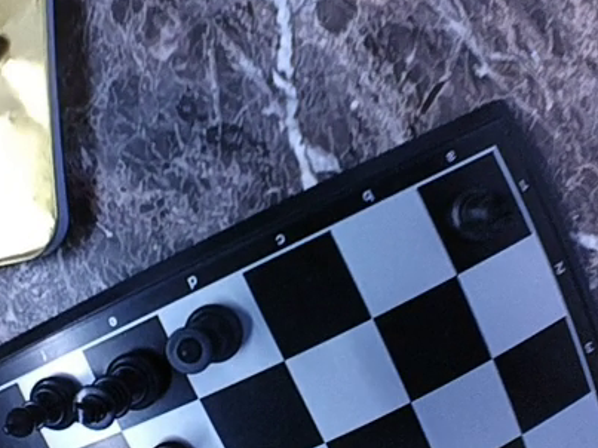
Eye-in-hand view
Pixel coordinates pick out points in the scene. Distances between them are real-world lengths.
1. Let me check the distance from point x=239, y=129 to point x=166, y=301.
6.7 centimeters
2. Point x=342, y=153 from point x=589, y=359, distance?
11.8 centimeters
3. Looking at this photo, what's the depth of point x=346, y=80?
18.4 centimeters
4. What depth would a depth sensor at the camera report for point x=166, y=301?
16.2 centimeters
